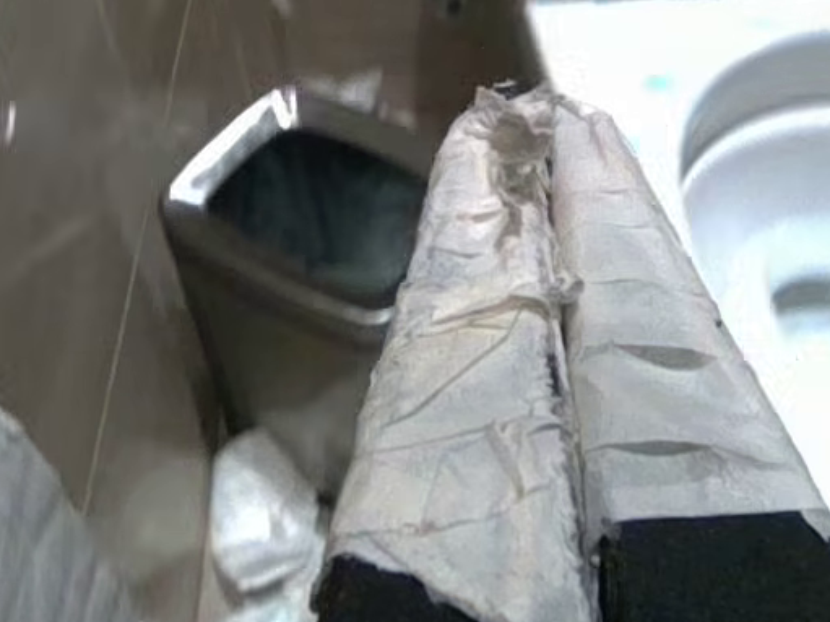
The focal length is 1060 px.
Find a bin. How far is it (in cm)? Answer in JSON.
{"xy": [291, 208], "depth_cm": 89.0}
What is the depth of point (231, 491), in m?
0.907
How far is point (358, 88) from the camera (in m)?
1.255
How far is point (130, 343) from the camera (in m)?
0.746
